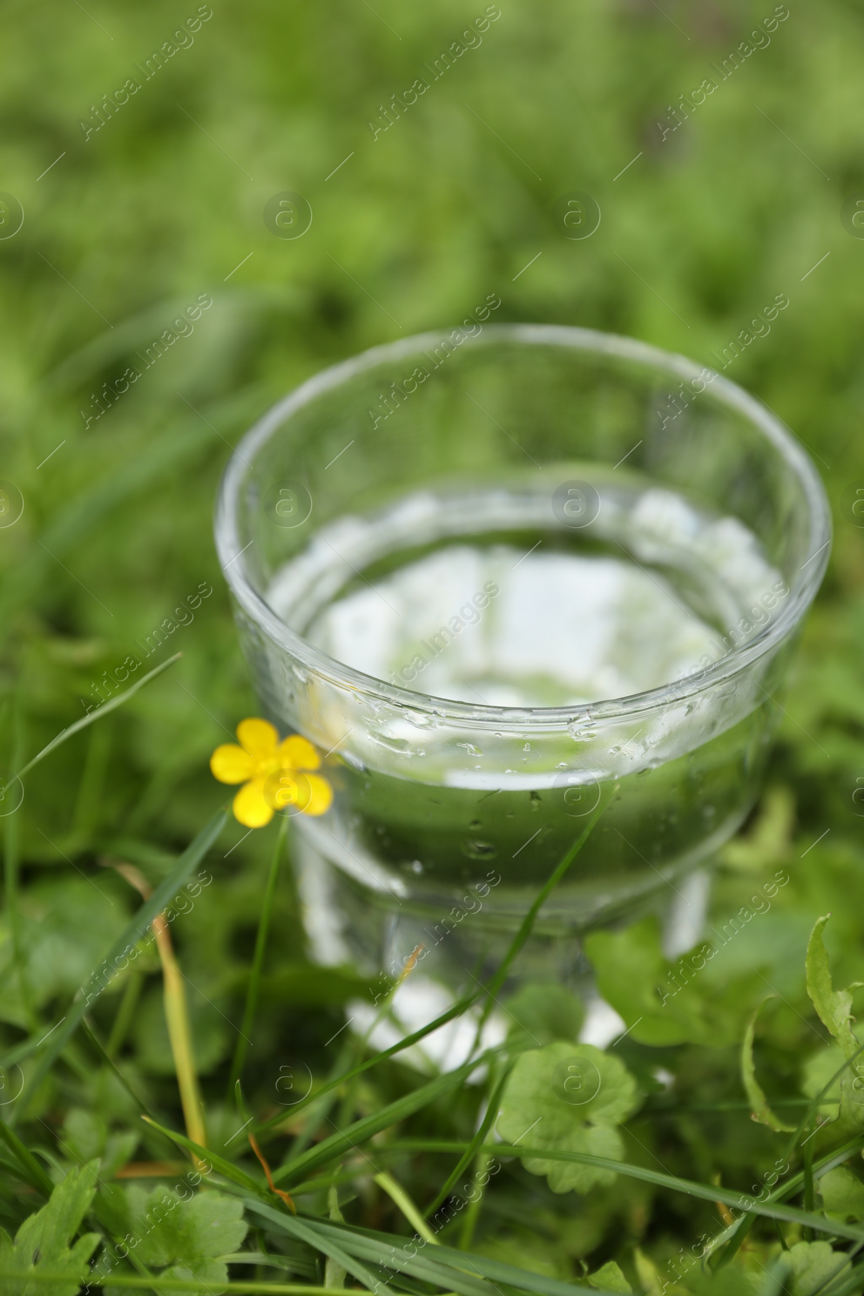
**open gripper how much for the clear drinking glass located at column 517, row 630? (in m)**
approximately 0.080 metres

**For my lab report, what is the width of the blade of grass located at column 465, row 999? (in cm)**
approximately 0.3 centimetres

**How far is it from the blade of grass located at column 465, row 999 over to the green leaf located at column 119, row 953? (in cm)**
approximately 4.1 centimetres

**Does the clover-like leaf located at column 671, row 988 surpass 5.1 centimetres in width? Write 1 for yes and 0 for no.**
0

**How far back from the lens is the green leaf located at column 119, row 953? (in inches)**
approximately 7.5 inches

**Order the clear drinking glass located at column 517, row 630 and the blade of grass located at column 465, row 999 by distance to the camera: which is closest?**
the blade of grass

